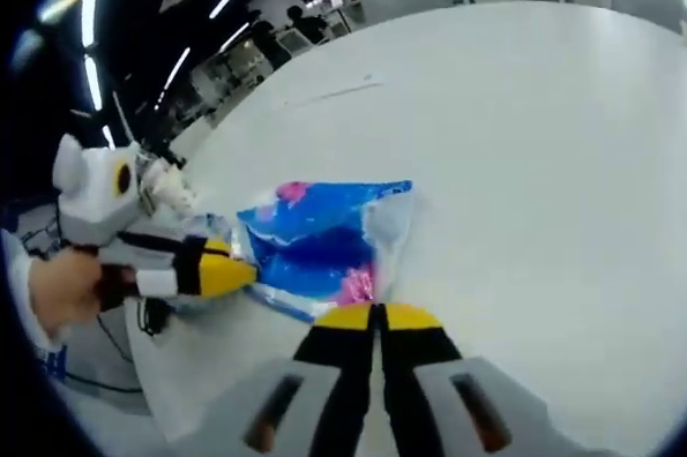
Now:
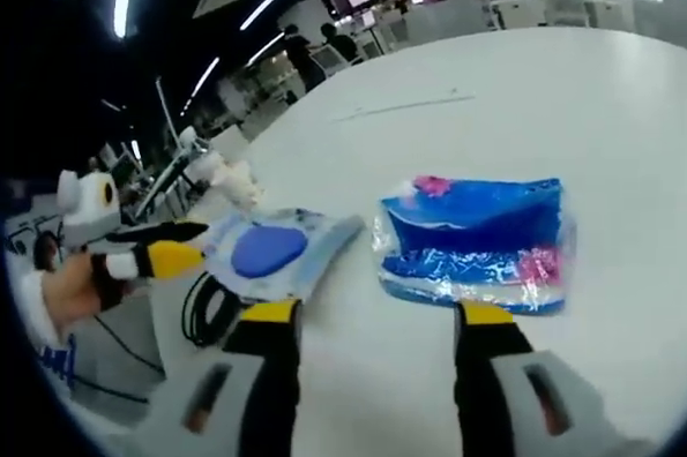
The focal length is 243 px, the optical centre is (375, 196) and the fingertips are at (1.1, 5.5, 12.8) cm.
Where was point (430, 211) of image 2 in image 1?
[277, 222]
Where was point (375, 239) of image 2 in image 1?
[232, 249]
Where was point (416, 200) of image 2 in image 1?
[273, 209]
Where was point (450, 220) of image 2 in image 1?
[279, 233]
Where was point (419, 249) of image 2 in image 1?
[271, 256]
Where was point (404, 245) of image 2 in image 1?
[258, 252]
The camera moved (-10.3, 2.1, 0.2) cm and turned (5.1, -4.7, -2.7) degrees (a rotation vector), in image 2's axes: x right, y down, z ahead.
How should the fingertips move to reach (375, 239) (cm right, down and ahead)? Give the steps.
Same point in image 1: (232, 249)
Lens distortion: too large to triangulate
Depth by eye ≈ 17.4 cm
Right of the camera = (x - centre x) · depth / focal length = (375 - 375) · 17.4 / 243 = 0.0 cm
Down from the camera = (y - centre y) · depth / focal length = (239 - 196) · 17.4 / 243 = 3.1 cm
From the fingertips = (right, down, depth) - fingertips = (0.0, 3.1, 17.4) - (1.1, 5.5, 12.8) = (-1.1, -2.4, 4.6) cm
Would the fingertips close on that exact spot? no
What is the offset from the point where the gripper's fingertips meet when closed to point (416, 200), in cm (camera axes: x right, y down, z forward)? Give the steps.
Same point in image 1: (273, 209)
Lens distortion: small
Corrected for the turn = (273, 209) rotated by (-5.1, 4.7, 2.7) degrees = (294, 226)
Disparity in x = 294 - 416 = -122 px
Pixels from centre = 294 - 375 = -81 px
Depth = (focal length · move right - pixels from centre · move ahead) / disparity = (243 · (-10.3) - (-81) · 0.2) / (-122) = (-2502.9 - (-16.2)) / (-122) = -2486.7 / (-122) = 20.4 cm
Right of the camera = (x - centre x) · depth / focal length = (416 - 375) · 20.4 / 243 = 3.4 cm
Down from the camera = (y - centre y) · depth / focal length = (200 - 196) · 20.4 / 243 = 0.3 cm
From the fingertips = (right, down, depth) - fingertips = (3.4, 0.3, 20.4) - (1.1, 5.5, 12.8) = (2.3, -5.2, 7.6) cm
Would the fingertips close on that exact spot? no
